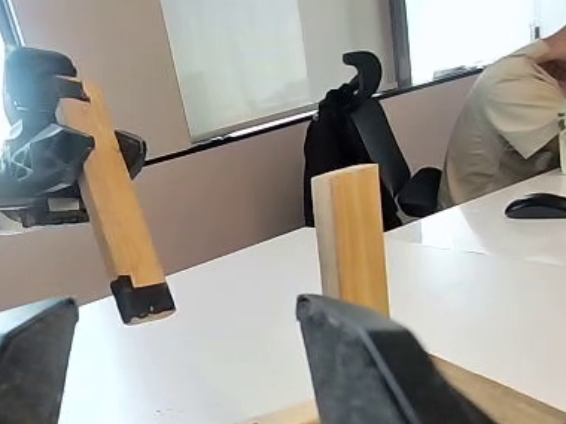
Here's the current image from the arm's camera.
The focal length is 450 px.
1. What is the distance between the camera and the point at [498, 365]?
43.1 cm
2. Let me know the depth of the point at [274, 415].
37.6 cm
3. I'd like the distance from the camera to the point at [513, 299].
54.8 cm
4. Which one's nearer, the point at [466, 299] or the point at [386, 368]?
The point at [386, 368]
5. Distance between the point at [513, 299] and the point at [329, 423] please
52.7 cm
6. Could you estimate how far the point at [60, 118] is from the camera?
26.4 cm
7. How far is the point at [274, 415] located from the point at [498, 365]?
20.8 cm
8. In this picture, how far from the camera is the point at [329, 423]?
8.5 cm
